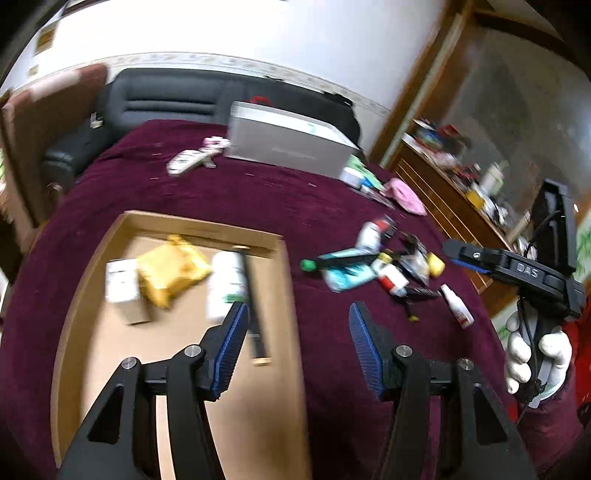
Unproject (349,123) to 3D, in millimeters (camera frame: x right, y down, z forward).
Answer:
(384, -916, 1423)

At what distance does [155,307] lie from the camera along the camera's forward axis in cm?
19.2

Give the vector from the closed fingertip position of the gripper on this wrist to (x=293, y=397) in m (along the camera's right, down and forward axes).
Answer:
(-0.002, 0.092, 0.036)

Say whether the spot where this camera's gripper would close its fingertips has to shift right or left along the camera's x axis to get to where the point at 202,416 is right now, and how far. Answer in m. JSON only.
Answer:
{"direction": "left", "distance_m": 0.027}

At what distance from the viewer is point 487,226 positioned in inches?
30.45

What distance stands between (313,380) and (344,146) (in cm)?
46.6

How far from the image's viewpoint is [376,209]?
51.9 centimetres

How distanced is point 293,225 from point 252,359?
22.5 cm

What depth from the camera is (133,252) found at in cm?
22.2

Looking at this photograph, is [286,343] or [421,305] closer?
[286,343]

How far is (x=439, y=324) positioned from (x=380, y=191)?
39.0 cm

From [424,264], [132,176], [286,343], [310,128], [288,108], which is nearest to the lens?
[286,343]

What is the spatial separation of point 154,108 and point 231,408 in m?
1.497

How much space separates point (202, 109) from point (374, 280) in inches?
52.84

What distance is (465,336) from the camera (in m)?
0.322

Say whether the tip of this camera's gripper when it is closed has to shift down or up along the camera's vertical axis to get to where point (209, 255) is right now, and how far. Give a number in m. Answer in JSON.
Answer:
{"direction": "up", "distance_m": 0.029}

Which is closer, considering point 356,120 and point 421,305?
point 421,305

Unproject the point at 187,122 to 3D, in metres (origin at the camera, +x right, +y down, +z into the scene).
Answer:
(-0.309, -0.366, 0.517)

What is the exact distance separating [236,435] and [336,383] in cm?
11.7

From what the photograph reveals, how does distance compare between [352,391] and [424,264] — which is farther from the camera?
[424,264]

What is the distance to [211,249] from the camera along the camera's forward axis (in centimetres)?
26.9

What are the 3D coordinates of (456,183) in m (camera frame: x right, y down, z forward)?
(0.834, -0.348, 0.928)

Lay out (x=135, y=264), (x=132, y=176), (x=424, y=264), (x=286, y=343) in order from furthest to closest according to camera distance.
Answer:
(x=424, y=264) → (x=132, y=176) → (x=286, y=343) → (x=135, y=264)

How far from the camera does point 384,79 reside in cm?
134.1

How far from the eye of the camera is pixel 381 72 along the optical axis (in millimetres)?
1295

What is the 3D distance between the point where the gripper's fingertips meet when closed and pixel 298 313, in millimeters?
131

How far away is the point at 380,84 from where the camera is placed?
54.05 inches
